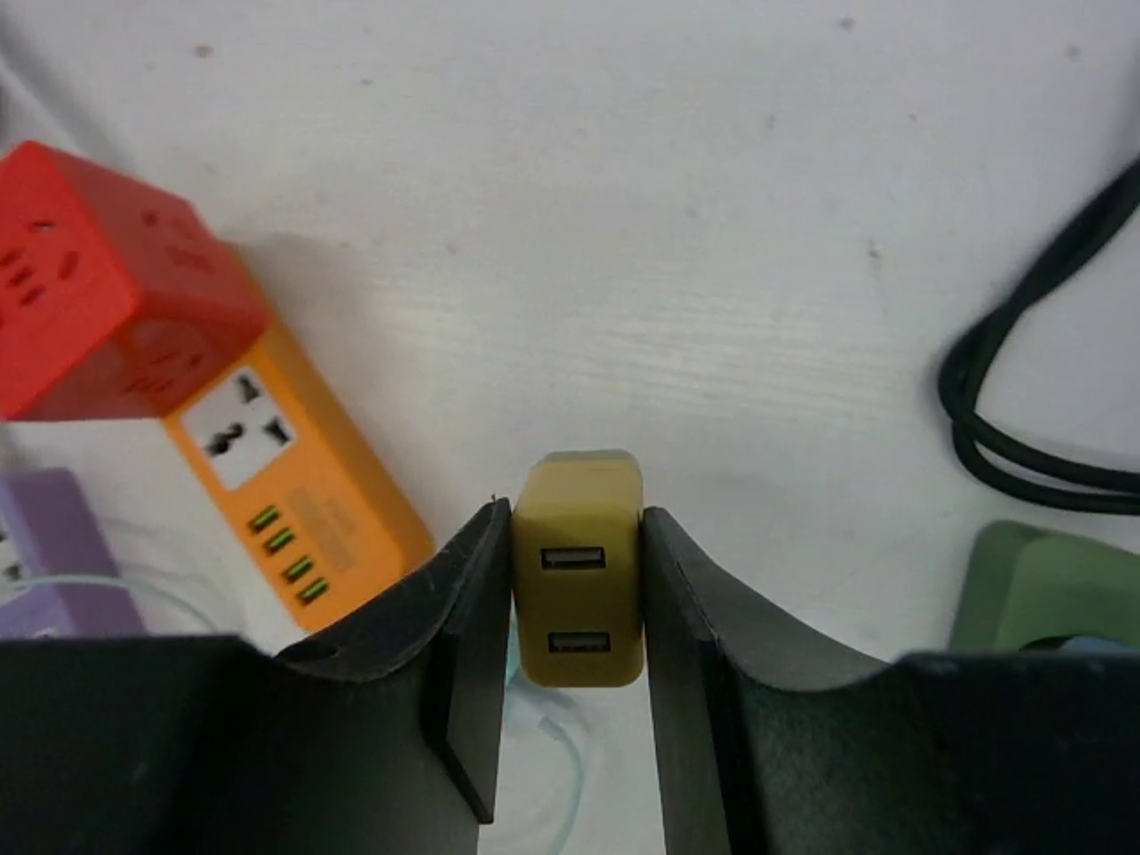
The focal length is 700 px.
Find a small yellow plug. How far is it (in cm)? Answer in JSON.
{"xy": [576, 524], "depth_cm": 13.2}
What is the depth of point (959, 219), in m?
0.241
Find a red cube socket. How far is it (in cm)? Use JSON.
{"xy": [129, 307], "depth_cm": 18.6}
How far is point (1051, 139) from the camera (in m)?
0.236
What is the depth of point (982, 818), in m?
0.029
